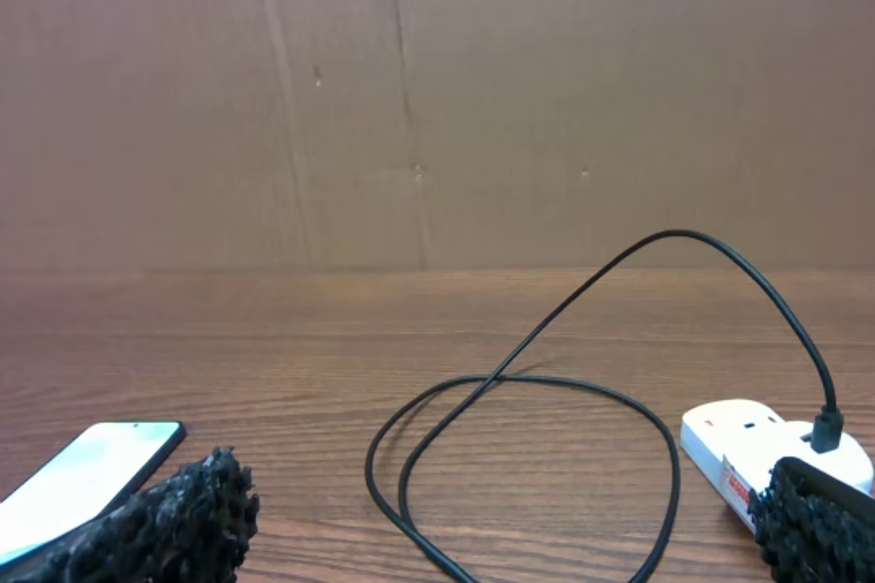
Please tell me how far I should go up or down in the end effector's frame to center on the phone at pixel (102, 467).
Down 7.2 inches.
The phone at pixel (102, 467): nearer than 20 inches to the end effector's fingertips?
Yes.
